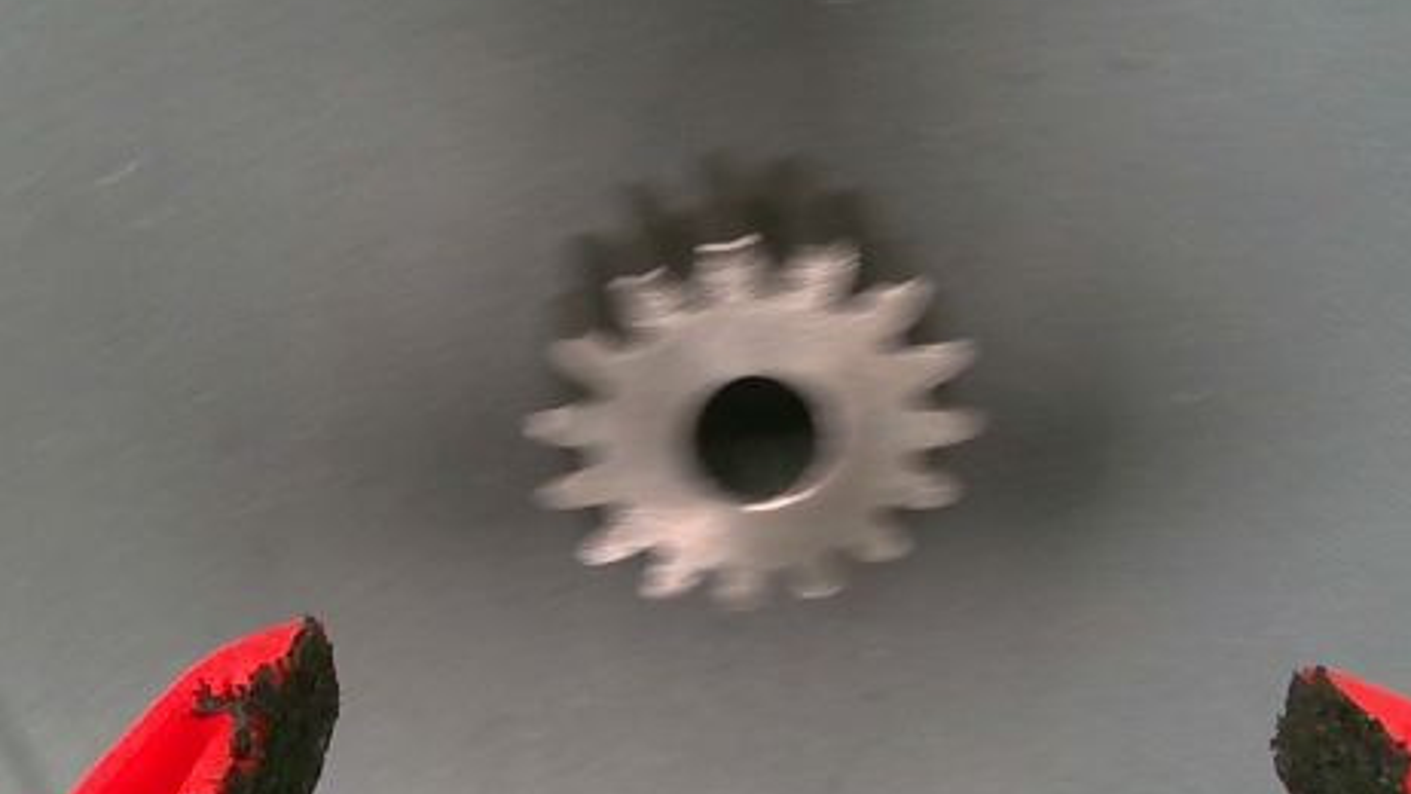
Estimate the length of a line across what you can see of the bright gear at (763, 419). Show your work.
Actual size ≈ 3.6 cm
Edge pixels: (562, 447), (934, 396)
Apparent size = √((934 − 562)² + (447 − 396)²) = 375 px
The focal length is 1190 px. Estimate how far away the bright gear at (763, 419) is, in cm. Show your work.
Depth = focal length × actual size ÷ apparent size = 1190 × 3.6 ÷ 375 = 11.4 cm
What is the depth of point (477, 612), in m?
0.152
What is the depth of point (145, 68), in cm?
11.5
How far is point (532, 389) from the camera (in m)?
0.136
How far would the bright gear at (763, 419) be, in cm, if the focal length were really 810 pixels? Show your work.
Depth = focal length × actual size ÷ apparent size = 810 × 3.6 ÷ 375 = 7.8 cm
